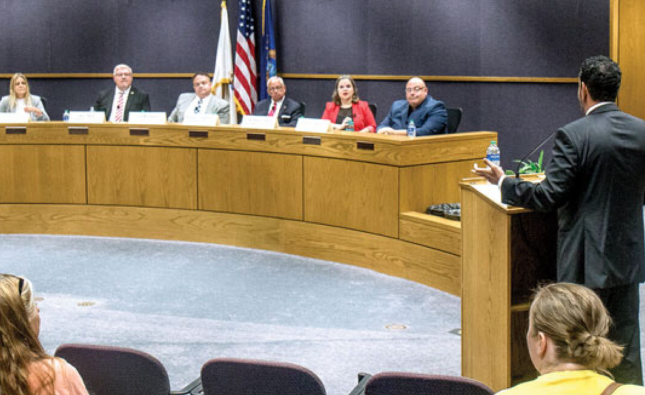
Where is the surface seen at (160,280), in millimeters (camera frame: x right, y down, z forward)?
(-1155, 593, 6498)

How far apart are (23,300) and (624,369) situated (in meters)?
2.10

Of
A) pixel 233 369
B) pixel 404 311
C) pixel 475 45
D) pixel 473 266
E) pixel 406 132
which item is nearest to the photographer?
pixel 233 369

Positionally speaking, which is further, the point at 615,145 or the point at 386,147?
the point at 386,147

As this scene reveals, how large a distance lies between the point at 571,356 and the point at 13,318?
1364 millimetres

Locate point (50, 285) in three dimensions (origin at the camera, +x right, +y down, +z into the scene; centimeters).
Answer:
(-189, 61, 633)

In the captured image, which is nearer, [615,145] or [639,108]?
[615,145]

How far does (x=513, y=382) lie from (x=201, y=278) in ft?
11.3

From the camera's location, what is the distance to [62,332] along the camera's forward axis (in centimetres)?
524

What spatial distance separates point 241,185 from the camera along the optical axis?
7.69 meters

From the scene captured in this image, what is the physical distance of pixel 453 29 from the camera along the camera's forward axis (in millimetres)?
9379

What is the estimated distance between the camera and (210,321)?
544cm

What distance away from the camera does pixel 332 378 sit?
4408 mm

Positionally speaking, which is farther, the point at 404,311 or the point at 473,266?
the point at 404,311

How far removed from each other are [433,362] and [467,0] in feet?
18.0

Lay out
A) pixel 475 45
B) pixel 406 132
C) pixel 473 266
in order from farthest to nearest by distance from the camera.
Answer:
pixel 475 45 > pixel 406 132 > pixel 473 266

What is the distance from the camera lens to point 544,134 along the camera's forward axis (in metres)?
9.04

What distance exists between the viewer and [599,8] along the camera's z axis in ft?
28.2

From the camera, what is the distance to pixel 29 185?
8.26m

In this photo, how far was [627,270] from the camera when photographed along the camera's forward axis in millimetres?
3210

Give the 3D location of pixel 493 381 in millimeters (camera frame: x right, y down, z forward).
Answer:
(666, 716, 3575)

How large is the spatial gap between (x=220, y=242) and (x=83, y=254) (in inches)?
44.9

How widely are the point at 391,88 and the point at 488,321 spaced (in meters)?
6.47
